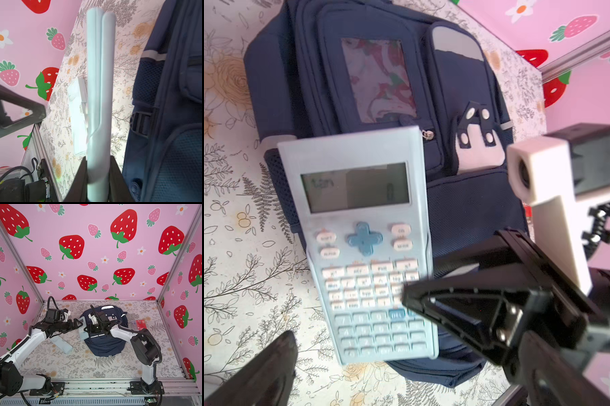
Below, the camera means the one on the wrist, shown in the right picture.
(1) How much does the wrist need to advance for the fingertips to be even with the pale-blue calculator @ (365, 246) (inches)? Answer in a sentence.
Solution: In the pointing direction, the distance still to close between the jaws and the pale-blue calculator @ (365, 246) is 2.2 inches.
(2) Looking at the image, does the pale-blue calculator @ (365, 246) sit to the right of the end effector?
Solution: no
